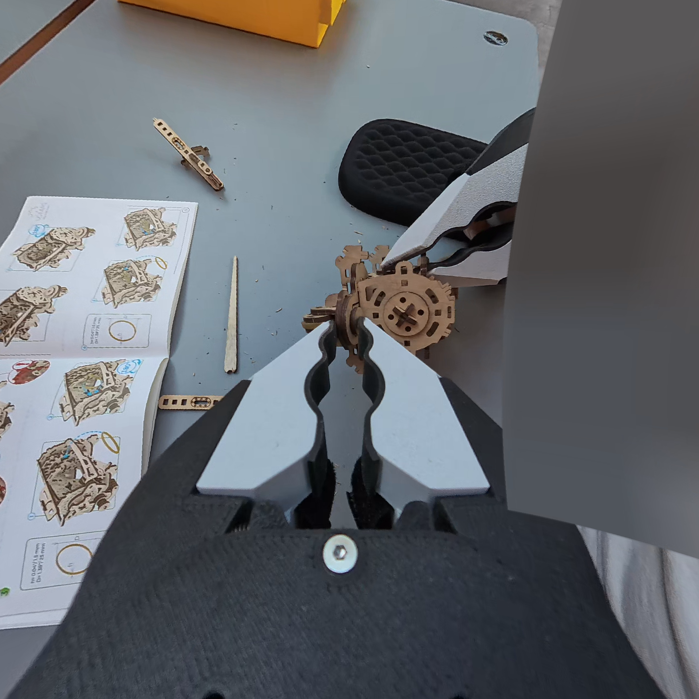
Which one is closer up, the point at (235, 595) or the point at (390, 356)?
the point at (235, 595)
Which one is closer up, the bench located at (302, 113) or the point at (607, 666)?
the point at (607, 666)
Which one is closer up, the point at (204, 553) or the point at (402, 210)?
the point at (204, 553)
